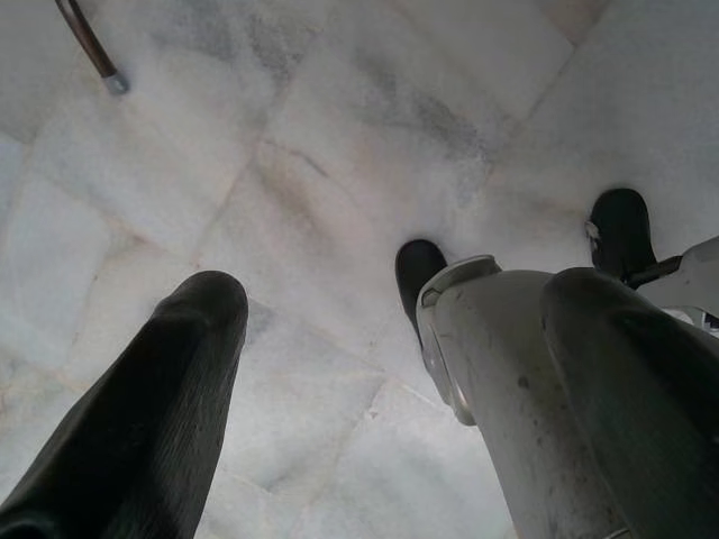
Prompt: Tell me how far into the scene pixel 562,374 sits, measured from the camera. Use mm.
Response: around 95 millimetres

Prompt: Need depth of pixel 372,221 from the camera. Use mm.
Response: around 587 millimetres

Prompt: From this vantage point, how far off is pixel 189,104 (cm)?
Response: around 57.7 centimetres

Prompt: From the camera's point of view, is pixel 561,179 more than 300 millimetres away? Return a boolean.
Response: true

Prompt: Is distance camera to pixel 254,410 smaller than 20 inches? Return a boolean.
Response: false

